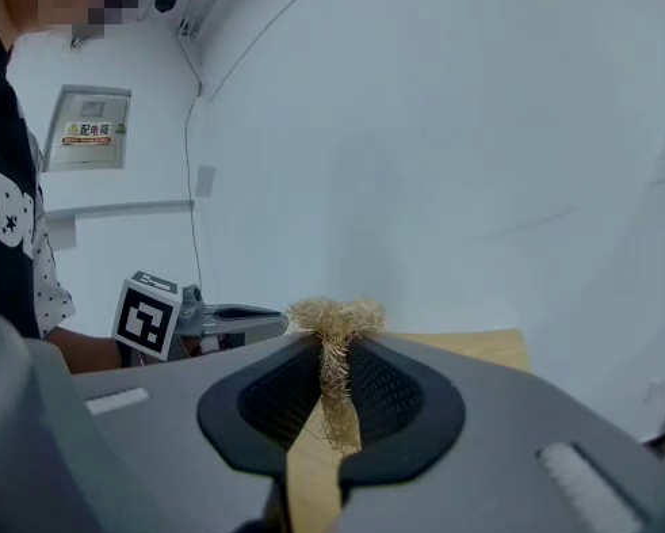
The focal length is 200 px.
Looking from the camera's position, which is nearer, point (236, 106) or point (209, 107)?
point (236, 106)

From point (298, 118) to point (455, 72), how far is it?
51.6cm

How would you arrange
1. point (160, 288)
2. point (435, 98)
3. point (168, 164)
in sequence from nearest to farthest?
1. point (160, 288)
2. point (435, 98)
3. point (168, 164)

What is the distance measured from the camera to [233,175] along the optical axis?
89.1 centimetres

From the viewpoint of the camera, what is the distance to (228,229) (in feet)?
3.367

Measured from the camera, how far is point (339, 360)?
0.109 metres

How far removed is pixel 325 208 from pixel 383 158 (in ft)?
0.780

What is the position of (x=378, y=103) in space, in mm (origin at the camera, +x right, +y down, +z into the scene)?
(126, -434, 437)

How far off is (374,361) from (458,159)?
0.483 m

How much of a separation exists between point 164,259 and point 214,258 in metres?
0.305

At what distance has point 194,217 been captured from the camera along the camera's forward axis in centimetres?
103.1

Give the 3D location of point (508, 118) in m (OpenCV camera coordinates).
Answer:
(0.386, -0.302, 0.283)

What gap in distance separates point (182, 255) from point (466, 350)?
4.201 ft

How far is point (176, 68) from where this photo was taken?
82.0 cm

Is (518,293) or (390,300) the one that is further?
(390,300)

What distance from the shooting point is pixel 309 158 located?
0.613m

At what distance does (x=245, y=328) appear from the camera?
0.706 ft

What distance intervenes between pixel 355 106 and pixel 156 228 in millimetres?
1129

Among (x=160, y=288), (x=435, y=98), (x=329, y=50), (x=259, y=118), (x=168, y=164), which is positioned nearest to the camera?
(x=160, y=288)

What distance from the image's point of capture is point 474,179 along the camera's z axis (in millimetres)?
373

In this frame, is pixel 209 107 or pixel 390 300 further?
pixel 209 107

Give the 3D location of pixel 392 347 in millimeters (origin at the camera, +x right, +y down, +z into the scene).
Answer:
(28, 39, 93)

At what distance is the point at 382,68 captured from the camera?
39.4cm
